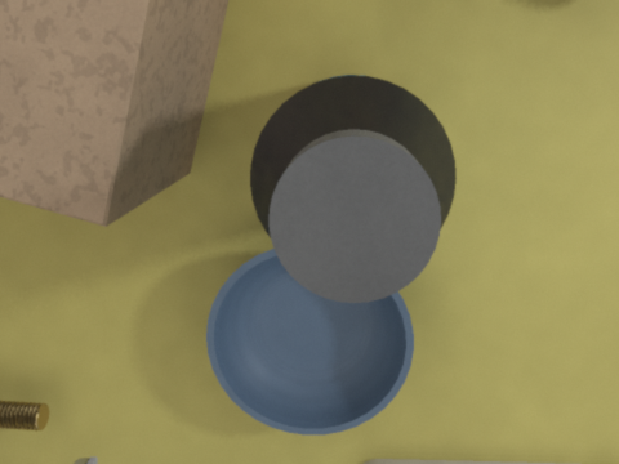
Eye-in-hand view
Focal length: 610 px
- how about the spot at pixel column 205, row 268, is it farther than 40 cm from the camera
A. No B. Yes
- A
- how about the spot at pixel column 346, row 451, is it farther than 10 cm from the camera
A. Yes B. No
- A
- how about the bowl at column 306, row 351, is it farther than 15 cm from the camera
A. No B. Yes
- B
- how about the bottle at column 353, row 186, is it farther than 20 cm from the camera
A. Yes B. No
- B
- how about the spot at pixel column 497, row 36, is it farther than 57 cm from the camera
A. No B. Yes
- A
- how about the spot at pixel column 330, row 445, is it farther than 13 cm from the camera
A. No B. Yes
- B
